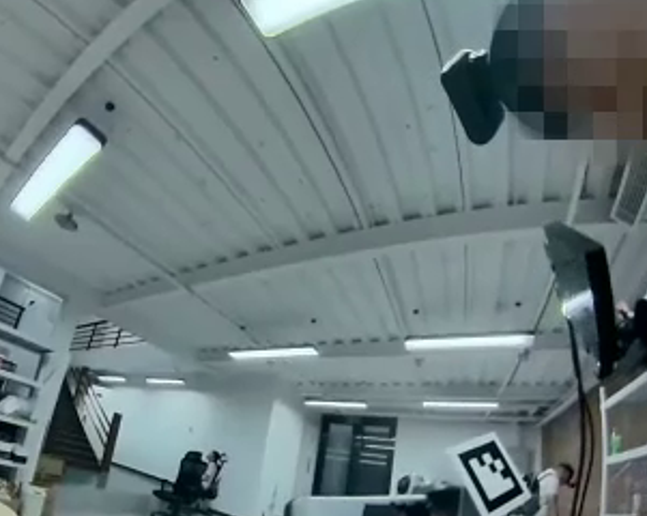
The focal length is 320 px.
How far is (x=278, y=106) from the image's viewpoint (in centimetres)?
186.1

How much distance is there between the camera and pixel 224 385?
5.386 metres

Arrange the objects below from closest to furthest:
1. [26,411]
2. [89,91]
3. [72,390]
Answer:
1. [89,91]
2. [26,411]
3. [72,390]

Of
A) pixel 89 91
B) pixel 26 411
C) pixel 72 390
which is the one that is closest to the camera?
pixel 89 91

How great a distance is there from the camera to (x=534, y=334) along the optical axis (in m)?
2.945

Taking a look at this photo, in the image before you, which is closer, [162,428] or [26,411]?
[26,411]

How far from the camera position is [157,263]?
3.096 metres

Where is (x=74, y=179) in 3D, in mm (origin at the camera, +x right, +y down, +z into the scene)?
(-1861, -753, 2155)

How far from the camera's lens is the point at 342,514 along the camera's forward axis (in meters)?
0.190

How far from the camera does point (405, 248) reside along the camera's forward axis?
8.219ft

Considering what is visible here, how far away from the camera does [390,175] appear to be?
2226 mm

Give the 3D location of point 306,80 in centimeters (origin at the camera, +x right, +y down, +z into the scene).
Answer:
(-5.4, -93.4, 174.7)

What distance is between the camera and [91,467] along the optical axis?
4266 millimetres

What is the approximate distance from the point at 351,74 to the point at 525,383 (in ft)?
17.493

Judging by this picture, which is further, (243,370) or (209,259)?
(243,370)

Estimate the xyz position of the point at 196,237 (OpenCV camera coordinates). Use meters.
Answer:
(-1.091, -0.220, 2.788)

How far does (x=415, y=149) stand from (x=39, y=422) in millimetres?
4120

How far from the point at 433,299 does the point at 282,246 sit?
5.303ft

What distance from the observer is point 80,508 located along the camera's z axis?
2428 mm

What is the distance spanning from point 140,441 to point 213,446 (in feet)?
5.789

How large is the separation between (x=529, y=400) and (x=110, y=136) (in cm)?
647.8

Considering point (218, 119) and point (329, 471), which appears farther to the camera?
point (329, 471)

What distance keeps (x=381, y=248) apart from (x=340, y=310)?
1388 mm
